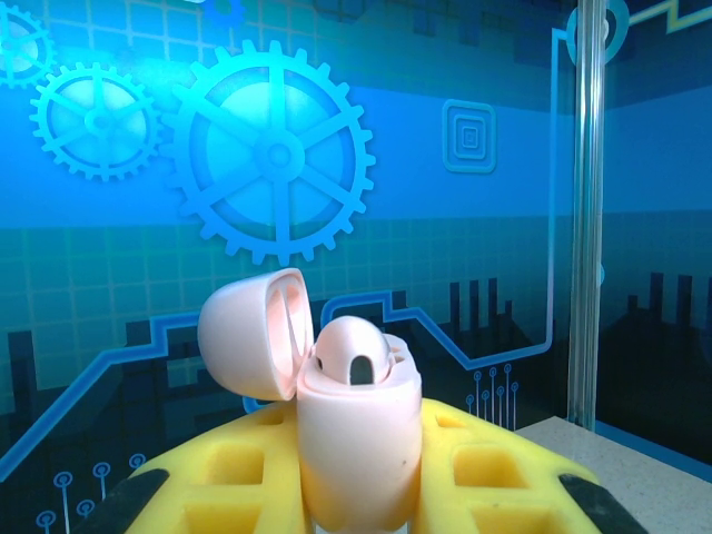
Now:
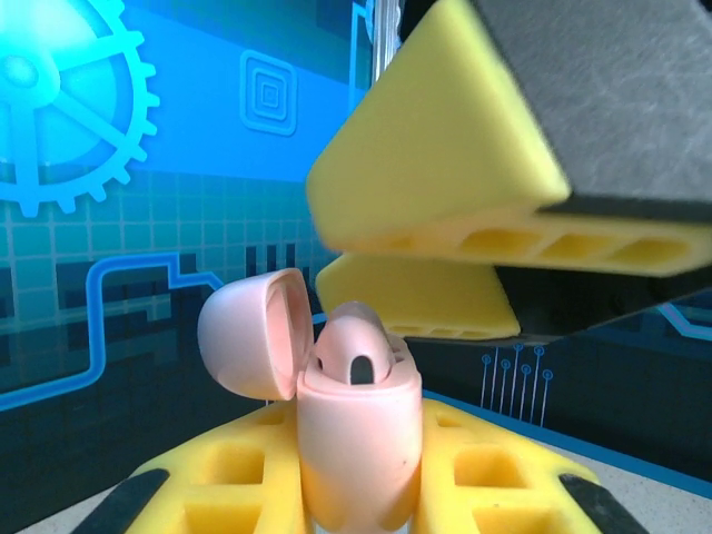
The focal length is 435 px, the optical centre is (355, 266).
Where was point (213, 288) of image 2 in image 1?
[420, 322]
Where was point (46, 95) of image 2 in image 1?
[295, 170]
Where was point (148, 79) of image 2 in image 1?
[367, 143]
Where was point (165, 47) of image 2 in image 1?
[379, 113]
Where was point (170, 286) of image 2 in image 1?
[384, 320]
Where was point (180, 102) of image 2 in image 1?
[392, 158]
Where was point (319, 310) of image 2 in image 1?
[524, 345]
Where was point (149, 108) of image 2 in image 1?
[367, 167]
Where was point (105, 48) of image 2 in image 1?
[335, 124]
